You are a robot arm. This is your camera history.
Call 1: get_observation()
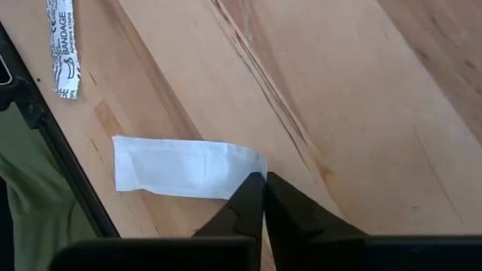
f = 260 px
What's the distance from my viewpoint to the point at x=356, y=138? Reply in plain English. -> Close to 95 mm.
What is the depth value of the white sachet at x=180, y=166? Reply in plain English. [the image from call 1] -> Maybe 128 mm.
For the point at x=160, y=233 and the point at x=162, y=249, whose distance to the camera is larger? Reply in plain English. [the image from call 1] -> The point at x=160, y=233 lies farther out.
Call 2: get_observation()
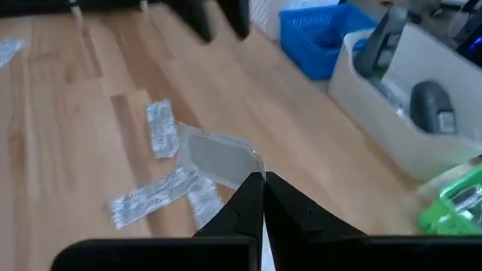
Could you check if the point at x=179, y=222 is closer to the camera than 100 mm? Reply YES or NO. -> NO
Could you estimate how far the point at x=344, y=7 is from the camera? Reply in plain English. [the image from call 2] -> Roughly 439 mm.
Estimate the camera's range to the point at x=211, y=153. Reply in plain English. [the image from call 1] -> That's 121 mm.
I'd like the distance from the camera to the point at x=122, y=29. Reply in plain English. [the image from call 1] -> Looks like 135 mm.
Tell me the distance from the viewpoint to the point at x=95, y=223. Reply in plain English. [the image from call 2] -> Roughly 222 mm.
